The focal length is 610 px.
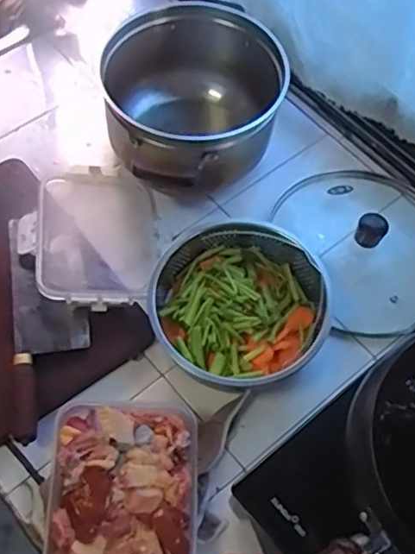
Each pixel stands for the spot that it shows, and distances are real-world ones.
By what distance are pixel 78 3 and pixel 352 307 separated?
65.7cm

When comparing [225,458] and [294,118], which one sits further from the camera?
[294,118]

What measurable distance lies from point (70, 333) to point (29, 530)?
228mm

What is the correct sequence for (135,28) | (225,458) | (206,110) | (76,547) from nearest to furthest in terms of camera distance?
(76,547) → (225,458) → (135,28) → (206,110)

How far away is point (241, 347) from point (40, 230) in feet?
0.97

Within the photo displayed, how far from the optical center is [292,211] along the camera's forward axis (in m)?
0.89

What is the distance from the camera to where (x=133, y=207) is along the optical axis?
84.2cm

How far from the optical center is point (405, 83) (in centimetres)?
81.9

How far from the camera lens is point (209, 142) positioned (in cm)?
77.9

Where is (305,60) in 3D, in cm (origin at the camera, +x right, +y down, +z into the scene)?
(13.7, -30.3, 90.0)

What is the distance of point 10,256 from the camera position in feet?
2.53

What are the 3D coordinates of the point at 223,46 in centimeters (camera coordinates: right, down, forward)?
(2.0, -31.1, 86.0)

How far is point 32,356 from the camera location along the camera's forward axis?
2.292 feet

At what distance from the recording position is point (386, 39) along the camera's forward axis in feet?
2.65

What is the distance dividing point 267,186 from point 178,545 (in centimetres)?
51.8

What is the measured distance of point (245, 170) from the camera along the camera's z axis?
0.85m

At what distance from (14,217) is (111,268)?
152 millimetres

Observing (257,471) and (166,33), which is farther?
(166,33)

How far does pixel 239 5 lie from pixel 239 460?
24.92 inches

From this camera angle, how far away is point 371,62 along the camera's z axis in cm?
84.5

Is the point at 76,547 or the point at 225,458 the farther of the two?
the point at 225,458

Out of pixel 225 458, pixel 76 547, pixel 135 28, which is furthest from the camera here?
pixel 135 28

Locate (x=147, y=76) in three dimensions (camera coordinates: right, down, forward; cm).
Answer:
(-8.6, -28.5, 89.6)
